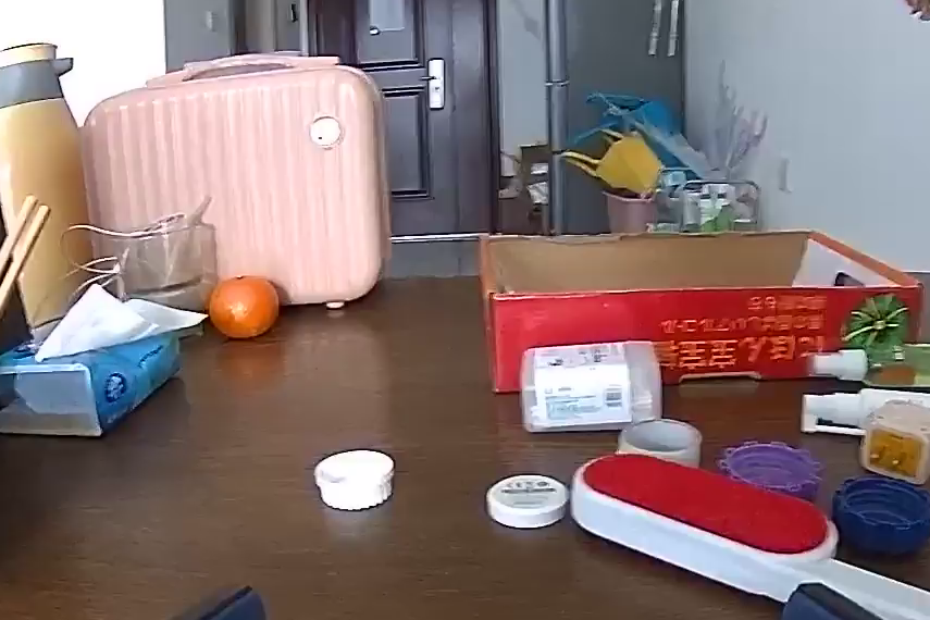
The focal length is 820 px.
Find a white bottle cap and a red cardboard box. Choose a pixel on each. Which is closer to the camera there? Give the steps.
White bottle cap: pixel (352, 479), depth ≈ 42.1 cm
Red cardboard box: pixel (727, 307), depth ≈ 54.9 cm
Compare the depths: 42.1 < 54.9
Answer: white bottle cap
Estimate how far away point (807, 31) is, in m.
1.82
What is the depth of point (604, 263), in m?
0.76
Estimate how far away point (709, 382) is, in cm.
57.4
